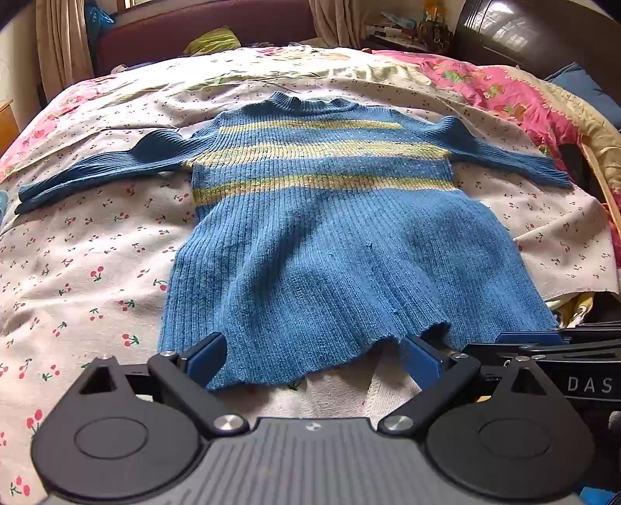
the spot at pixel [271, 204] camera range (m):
0.281
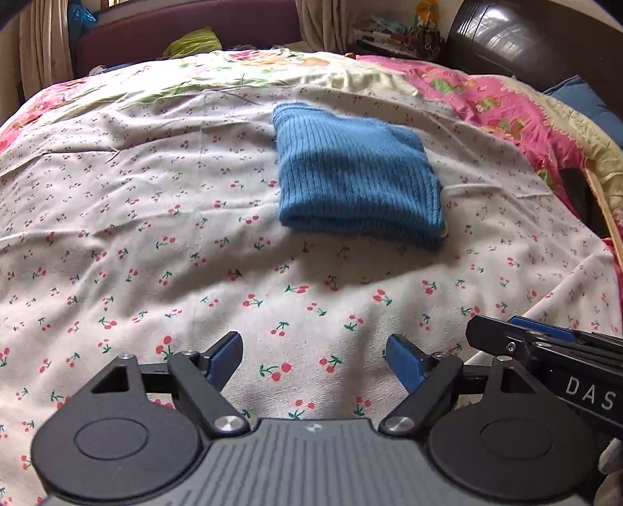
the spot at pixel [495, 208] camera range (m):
0.329
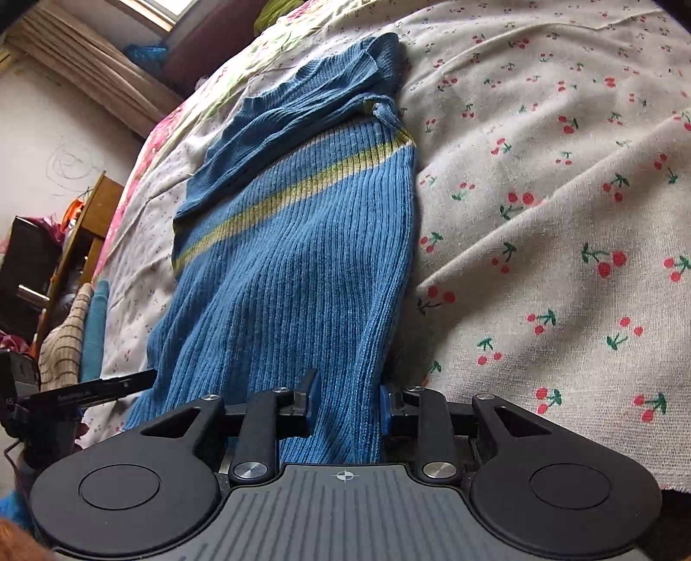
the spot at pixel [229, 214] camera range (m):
0.318
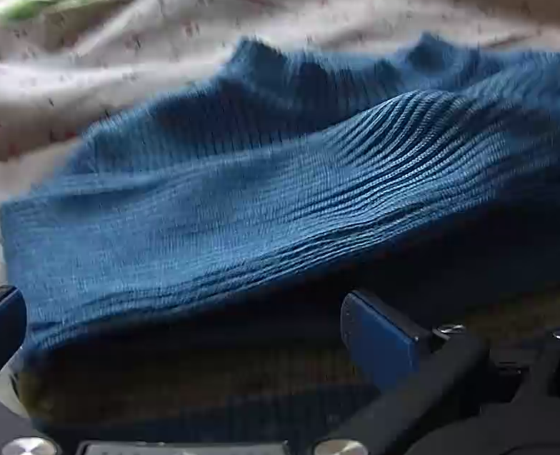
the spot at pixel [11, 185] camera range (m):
0.282
